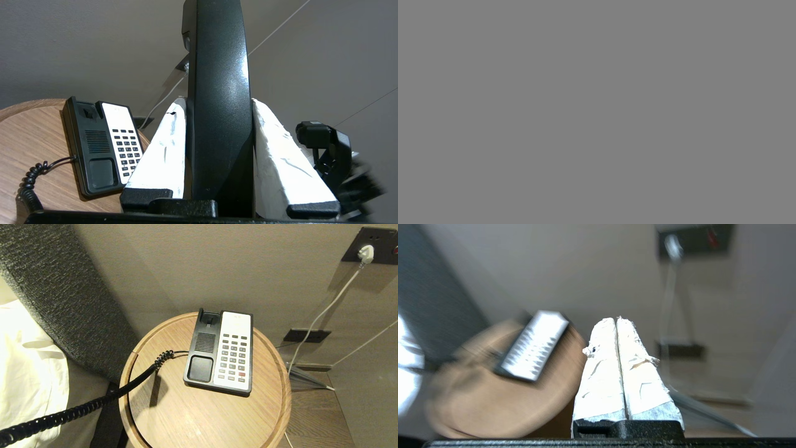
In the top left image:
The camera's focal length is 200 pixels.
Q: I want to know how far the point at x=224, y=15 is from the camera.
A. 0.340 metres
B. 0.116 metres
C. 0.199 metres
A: B.
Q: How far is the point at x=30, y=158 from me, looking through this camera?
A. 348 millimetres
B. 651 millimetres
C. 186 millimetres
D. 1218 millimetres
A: A.
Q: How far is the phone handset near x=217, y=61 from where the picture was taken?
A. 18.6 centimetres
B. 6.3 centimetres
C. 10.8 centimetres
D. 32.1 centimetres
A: C.
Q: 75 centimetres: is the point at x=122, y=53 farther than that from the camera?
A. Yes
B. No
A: B.
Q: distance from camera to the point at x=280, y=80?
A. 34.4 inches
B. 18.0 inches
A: A.
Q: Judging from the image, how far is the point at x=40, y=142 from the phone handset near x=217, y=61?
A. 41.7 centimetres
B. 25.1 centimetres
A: A.
